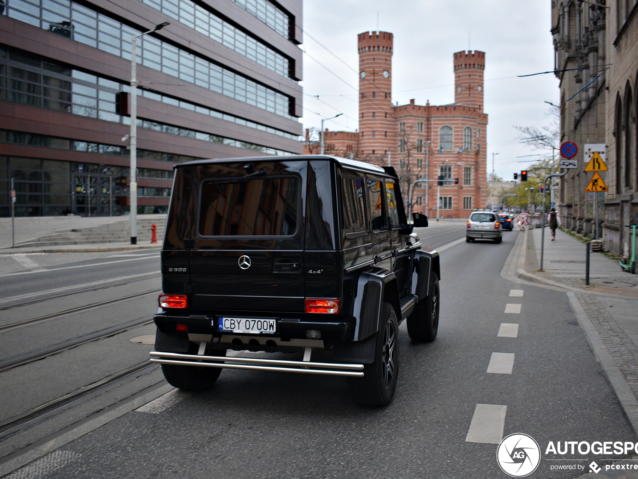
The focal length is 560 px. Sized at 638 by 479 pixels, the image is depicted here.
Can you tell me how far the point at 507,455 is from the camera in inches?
139

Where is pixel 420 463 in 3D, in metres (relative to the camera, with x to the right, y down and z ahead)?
(0.61, 1.34, 3.38)

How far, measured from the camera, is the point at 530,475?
3.28 m

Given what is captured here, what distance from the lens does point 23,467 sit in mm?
3393

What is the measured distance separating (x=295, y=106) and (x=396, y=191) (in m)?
51.6

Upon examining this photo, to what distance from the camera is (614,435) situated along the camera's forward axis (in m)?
3.79

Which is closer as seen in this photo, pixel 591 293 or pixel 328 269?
pixel 328 269

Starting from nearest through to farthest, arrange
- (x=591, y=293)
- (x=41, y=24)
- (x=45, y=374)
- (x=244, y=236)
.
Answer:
(x=244, y=236) → (x=45, y=374) → (x=591, y=293) → (x=41, y=24)

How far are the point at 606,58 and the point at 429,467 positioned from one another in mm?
24470

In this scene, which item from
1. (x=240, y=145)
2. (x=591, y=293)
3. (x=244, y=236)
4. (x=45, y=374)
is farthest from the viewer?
(x=240, y=145)

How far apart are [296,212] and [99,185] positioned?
33307 millimetres

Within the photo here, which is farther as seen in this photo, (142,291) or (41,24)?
(41,24)

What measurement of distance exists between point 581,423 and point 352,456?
1.76m

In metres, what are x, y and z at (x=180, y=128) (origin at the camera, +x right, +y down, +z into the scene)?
(-10.11, -8.05, 40.90)

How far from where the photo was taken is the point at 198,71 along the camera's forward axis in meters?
41.9

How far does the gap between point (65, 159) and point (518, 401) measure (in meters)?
32.0

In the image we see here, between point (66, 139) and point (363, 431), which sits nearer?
point (363, 431)

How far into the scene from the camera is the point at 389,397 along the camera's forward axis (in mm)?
4385

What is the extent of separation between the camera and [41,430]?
398 cm

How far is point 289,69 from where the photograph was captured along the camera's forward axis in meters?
54.6

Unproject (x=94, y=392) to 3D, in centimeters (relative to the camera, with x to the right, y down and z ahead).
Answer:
(-192, 131, 480)

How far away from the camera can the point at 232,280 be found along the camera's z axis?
420 cm

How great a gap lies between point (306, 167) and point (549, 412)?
8.56 ft
